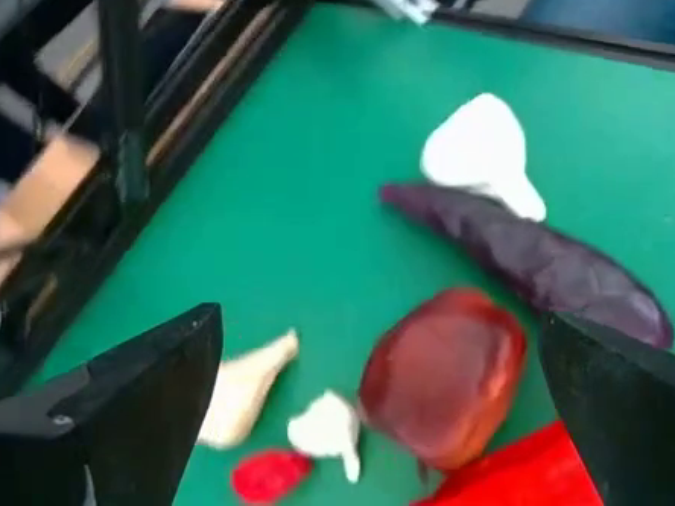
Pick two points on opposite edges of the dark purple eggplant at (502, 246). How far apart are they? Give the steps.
Actual size ≈ 15.7 cm
Edge pixels: (383, 185), (672, 334)
Apparent size = √((672 − 383)² + (334 − 185)²) = 325 px
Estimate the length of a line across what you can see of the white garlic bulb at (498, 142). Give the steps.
Actual size ≈ 4.5 cm
Edge pixels: (479, 194), (511, 110)
Apparent size = √((511 − 479)² + (194 − 110)²) = 90 px
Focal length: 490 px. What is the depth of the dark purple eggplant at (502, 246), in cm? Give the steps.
Distance = focal length × actual size / apparent size = 490 × 15.7 / 325 = 23.7 cm
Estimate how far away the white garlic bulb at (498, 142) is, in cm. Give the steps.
Distance = focal length × actual size / apparent size = 490 × 4.5 / 90 = 24.5 cm
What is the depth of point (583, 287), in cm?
20.9
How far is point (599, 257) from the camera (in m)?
0.216
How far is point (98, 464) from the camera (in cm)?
6.5
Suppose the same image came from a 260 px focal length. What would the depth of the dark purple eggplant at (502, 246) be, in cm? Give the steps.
Distance = focal length × actual size / apparent size = 260 × 15.7 / 325 = 12.6 cm
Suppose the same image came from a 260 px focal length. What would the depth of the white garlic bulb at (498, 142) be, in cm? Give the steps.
Distance = focal length × actual size / apparent size = 260 × 4.5 / 90 = 13.0 cm
